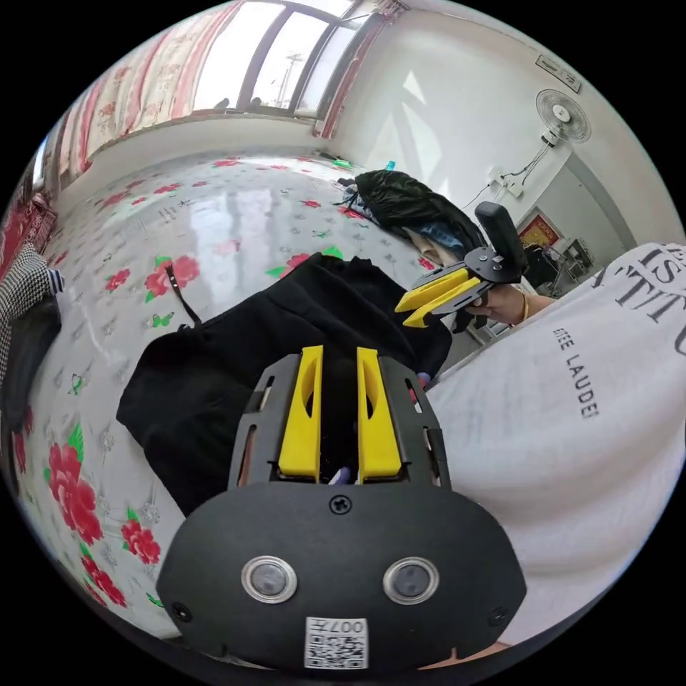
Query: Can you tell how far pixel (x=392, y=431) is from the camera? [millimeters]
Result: 75 mm.
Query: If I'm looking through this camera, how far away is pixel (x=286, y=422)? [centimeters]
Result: 7.6 cm.
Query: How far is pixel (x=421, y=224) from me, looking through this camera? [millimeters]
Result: 758 mm.
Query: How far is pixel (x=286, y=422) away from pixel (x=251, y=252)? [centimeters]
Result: 55.3 cm.
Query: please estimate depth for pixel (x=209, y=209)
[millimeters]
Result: 540 mm.
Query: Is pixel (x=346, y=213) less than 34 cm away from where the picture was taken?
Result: No.
